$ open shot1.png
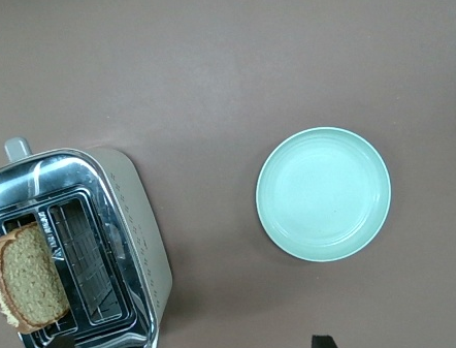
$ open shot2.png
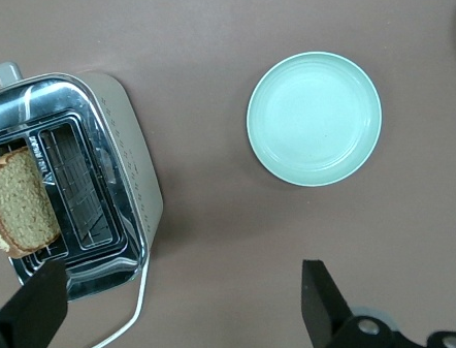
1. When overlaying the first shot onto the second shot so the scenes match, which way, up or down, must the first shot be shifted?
up
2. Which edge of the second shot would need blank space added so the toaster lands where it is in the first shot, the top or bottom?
top
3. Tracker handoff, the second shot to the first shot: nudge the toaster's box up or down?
down
